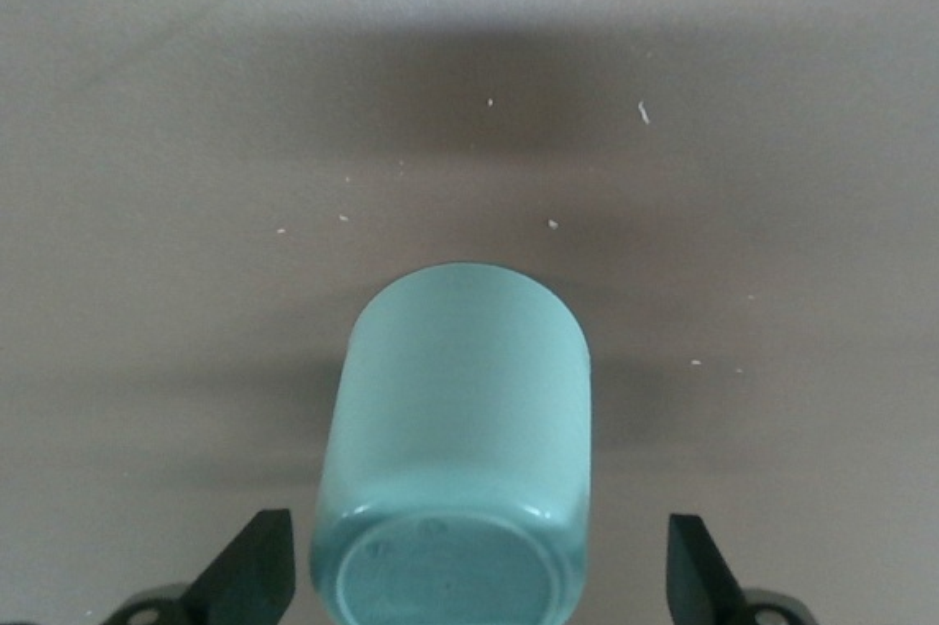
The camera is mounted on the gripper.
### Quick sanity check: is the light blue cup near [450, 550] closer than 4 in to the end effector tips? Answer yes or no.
yes

